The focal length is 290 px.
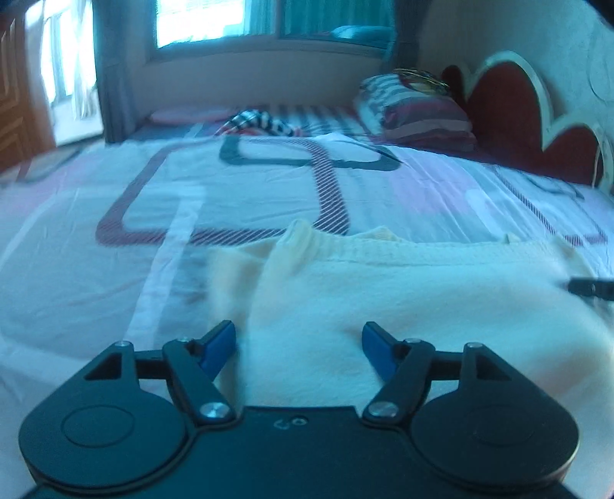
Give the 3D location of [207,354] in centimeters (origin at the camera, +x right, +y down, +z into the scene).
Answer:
(-3.9, 4.0, 11.2)

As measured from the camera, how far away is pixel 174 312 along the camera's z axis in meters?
0.18

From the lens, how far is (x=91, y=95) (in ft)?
7.89

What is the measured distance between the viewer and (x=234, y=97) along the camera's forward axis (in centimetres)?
161.6

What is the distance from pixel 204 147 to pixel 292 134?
1.726 feet

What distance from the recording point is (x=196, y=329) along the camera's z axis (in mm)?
173

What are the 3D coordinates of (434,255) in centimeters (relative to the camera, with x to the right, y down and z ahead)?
(11.6, -0.4, 23.0)

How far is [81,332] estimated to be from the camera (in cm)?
15.6

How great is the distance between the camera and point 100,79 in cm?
125.0

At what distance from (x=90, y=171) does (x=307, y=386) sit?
0.44 m

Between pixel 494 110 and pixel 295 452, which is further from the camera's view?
pixel 494 110

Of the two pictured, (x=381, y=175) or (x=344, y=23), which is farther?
(x=344, y=23)

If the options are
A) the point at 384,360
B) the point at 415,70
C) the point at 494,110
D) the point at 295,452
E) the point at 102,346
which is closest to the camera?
the point at 295,452

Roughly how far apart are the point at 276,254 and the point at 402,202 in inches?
6.90

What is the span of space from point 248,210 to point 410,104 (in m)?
1.26

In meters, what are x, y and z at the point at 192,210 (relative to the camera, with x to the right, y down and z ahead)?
(-0.109, -0.050, 0.271)

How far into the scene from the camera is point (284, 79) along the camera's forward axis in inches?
62.65

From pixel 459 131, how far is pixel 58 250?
150.8 centimetres

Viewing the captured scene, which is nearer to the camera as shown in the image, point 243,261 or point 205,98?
point 243,261

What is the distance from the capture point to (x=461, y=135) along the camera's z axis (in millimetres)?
1146

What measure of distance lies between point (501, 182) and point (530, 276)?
0.870ft

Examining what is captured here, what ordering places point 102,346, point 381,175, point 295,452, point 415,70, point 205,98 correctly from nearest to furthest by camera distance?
point 295,452 → point 102,346 → point 381,175 → point 415,70 → point 205,98

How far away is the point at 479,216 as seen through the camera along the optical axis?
11.75 inches
